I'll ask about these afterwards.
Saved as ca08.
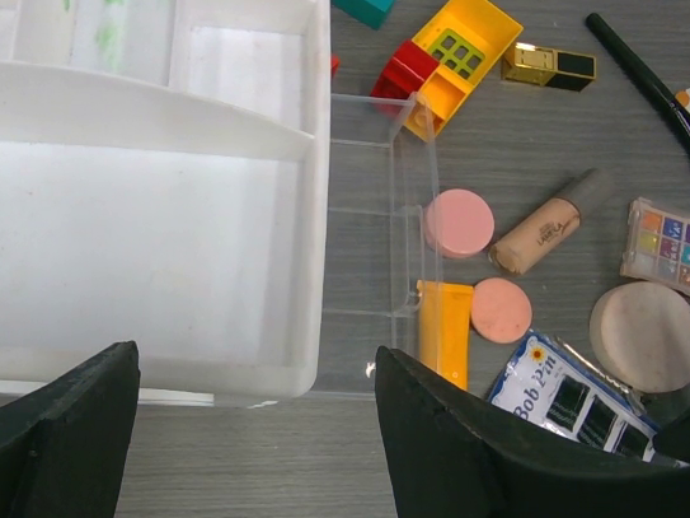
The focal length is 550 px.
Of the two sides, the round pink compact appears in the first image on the right.
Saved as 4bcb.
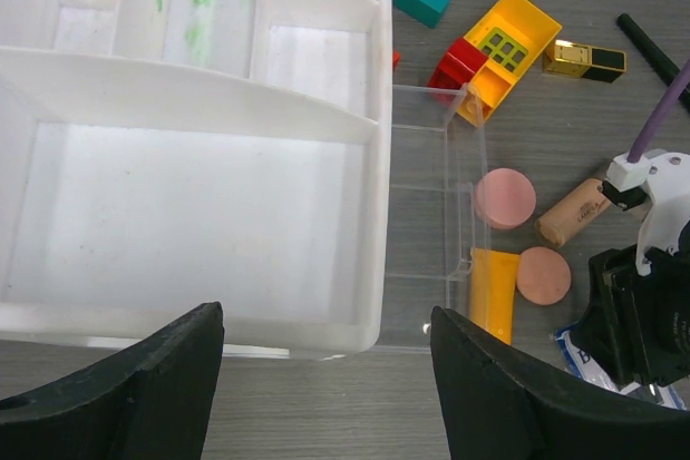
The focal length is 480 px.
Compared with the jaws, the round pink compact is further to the right in the image.
